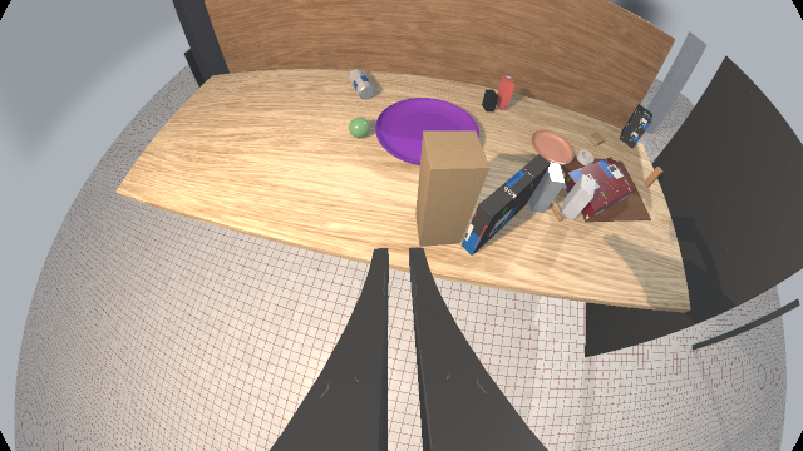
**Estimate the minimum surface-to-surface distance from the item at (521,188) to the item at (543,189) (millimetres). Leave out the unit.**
11

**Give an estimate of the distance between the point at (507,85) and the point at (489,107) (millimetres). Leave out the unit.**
88

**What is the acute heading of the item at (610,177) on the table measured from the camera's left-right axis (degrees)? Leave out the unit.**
22

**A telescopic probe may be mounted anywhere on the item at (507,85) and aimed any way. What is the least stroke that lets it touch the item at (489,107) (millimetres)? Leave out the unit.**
25

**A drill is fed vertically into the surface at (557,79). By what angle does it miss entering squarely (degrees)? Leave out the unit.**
90

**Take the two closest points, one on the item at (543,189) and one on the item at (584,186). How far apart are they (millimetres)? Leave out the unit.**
47

